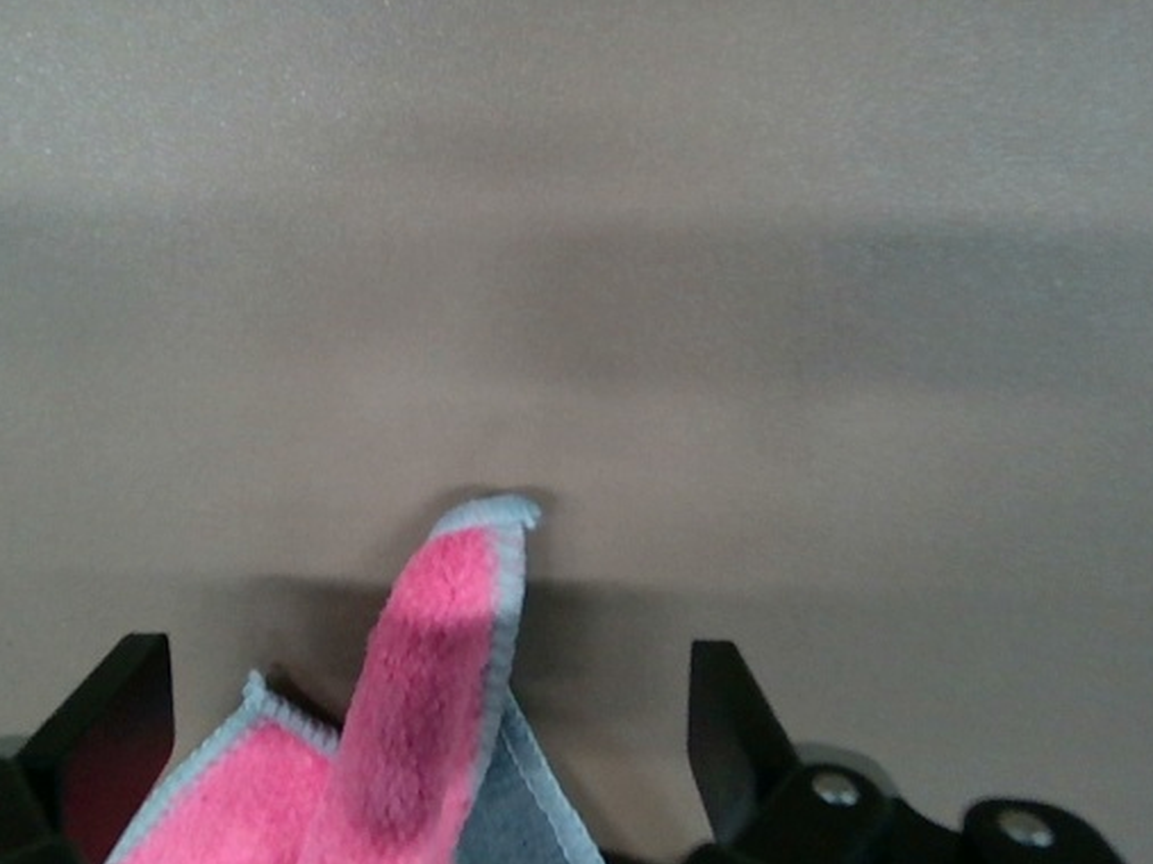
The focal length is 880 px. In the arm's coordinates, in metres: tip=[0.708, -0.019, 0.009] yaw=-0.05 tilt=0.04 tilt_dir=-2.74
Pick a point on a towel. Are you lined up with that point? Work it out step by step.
Towel: at (419, 703)
Spot straight below the gripper: (439, 660)
Gap right in the image ≈ -0.003 m
Gap up in the image ≈ -0.002 m
Image right, in the arm's axes = (cos(yaw), sin(yaw)) = (cos(-0.05), sin(-0.05)) = (0.999, -0.050)
Image up, in the arm's axes = (-sin(yaw), cos(yaw)) = (0.050, 0.999)
Move = gap right × image right + gap up × image up = -0.003 × (0.999, -0.050) + (-0.002) × (0.050, 0.999) = (-0.003, -0.002) m
Goal = tip + move = (0.708, -0.019) + (-0.003, -0.002) = (0.705, -0.021) m
Distance to move = √((-0.003)² + (-0.002)²) = 0.004 m
Lined up (within 0.02 m)? 0.004 < 0.02, so yes
